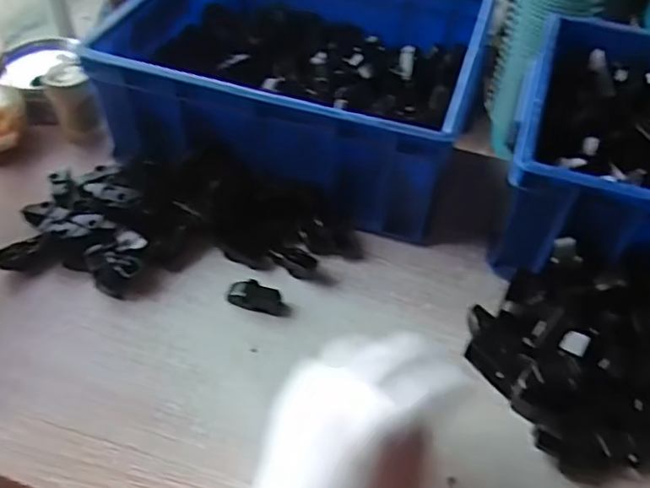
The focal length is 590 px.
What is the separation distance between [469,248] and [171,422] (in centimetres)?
29.8

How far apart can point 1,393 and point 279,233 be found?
244mm

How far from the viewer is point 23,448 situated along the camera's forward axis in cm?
38.8

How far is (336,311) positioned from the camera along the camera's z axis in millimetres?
481

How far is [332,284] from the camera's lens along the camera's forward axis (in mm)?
498

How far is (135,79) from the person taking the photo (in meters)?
0.503

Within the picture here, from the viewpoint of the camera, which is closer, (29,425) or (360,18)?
(29,425)

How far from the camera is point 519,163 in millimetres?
440

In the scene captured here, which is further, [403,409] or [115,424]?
[115,424]

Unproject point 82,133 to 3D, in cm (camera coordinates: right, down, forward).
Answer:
(-25.4, -11.5, 61.6)

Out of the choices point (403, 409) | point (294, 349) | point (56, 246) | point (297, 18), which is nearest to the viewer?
point (403, 409)

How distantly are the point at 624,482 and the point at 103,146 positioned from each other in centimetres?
57.0

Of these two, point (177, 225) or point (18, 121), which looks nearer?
point (177, 225)

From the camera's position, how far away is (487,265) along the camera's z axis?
52.1 centimetres

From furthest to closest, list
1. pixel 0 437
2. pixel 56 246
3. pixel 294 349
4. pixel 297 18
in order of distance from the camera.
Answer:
pixel 297 18
pixel 56 246
pixel 294 349
pixel 0 437

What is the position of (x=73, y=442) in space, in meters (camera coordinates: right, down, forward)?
(-0.171, 0.135, 0.400)

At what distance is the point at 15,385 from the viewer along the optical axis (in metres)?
0.416

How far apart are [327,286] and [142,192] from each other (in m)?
0.193

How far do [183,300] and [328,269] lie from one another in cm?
12.5

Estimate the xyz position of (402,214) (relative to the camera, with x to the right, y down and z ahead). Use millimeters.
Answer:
(68, -26, 519)

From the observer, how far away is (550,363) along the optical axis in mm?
434

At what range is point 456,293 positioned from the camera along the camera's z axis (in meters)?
0.498

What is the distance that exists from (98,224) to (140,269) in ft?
0.221
